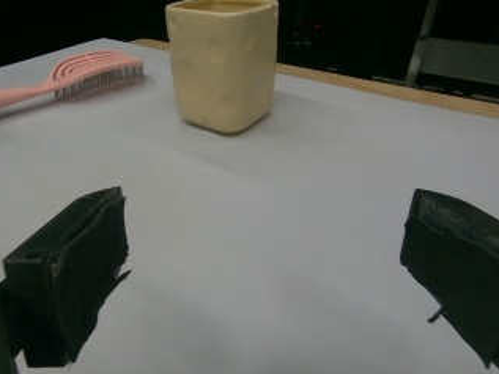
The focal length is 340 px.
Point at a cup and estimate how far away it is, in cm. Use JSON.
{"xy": [222, 63], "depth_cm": 28.6}
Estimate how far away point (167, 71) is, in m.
0.495
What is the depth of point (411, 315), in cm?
17.8
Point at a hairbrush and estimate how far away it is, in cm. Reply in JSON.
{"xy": [52, 82], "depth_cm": 40.0}
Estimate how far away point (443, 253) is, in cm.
7.8
